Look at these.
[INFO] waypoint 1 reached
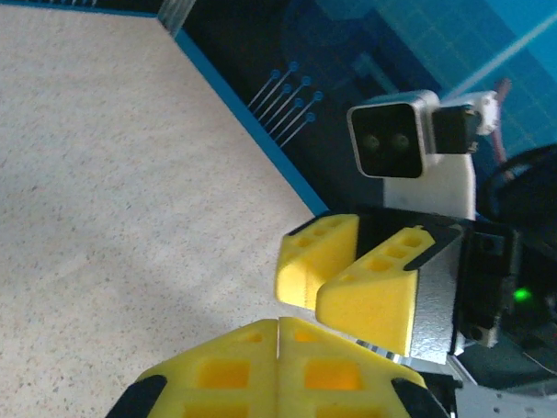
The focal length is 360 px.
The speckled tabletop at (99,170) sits 44.4 cm from the camera.
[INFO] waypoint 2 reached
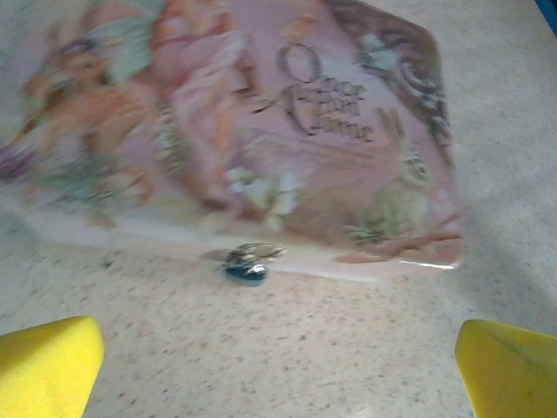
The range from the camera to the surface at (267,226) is 16.8 cm.
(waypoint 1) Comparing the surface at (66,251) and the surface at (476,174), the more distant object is the surface at (476,174).
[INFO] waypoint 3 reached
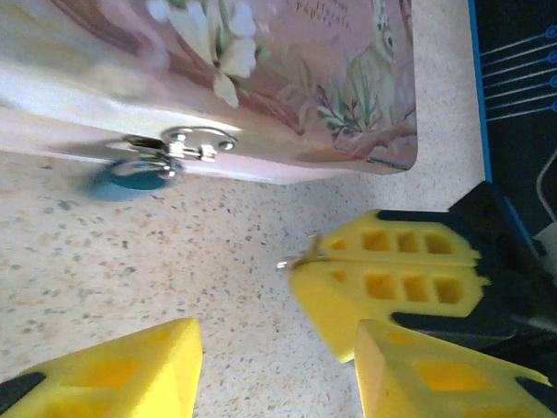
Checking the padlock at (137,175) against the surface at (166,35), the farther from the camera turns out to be the padlock at (137,175).
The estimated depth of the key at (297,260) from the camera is 13.2 cm.
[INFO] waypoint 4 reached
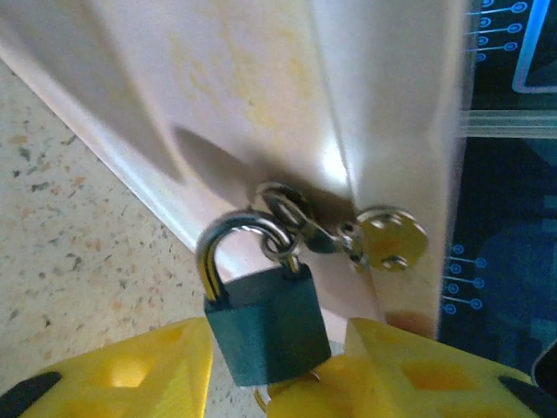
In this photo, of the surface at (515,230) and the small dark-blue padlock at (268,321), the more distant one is the surface at (515,230).
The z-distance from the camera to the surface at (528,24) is 49.2 cm.
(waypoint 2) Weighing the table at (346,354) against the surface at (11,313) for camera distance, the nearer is the surface at (11,313).
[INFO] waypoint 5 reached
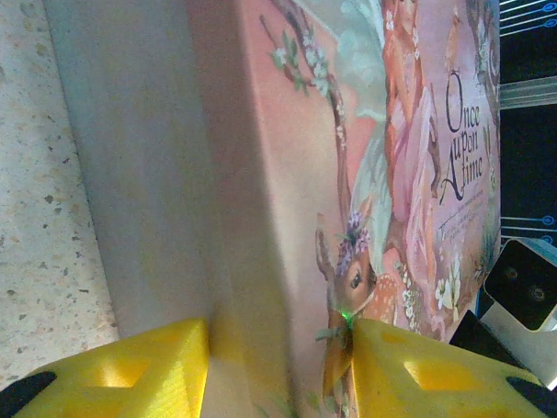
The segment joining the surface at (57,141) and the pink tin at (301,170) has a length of 8.8 cm.
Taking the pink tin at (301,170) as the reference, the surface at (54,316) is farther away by 4.4 cm.
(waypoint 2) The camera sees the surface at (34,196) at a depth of 13.5 cm.
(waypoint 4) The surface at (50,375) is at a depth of 6.2 cm.
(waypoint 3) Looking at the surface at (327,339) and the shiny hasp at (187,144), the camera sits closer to the shiny hasp at (187,144).
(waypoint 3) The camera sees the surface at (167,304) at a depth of 17.0 cm.
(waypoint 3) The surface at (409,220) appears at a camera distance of 14.3 cm.
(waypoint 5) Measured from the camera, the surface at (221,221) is 7.4 cm away.
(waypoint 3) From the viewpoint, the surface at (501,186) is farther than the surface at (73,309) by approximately 45.9 cm.
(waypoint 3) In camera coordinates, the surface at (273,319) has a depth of 21.8 cm.
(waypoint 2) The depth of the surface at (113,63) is 16.3 cm.
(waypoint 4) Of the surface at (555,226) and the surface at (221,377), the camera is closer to the surface at (221,377).
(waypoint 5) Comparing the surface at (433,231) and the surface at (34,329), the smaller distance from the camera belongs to the surface at (34,329).
